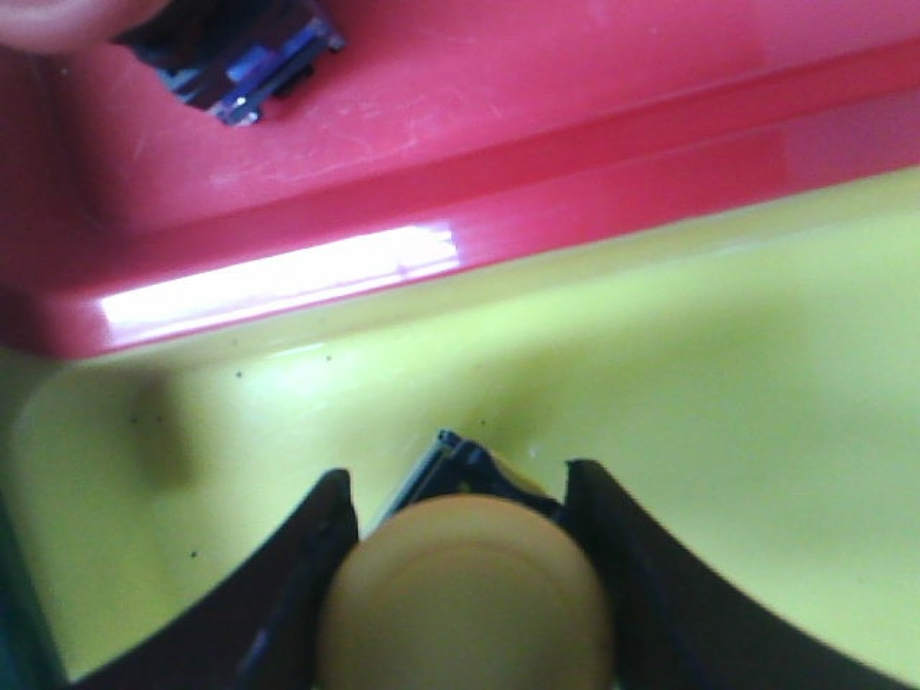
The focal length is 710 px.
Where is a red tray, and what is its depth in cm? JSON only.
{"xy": [575, 144], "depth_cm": 14.9}
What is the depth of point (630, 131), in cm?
14.7
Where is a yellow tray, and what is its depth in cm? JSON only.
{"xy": [748, 374], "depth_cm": 17.0}
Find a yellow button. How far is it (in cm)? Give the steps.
Position in the image: (467, 595)
Edge pixels: (331, 592), (603, 592)
Size in pixels = 603 - 331 = 272 px
True size ≈ 3.4 cm
Depth = focal length * true size / size in pixels = 710 * 3.4 / 272 = 8.9 cm
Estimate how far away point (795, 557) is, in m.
0.18
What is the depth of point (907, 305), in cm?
16.5
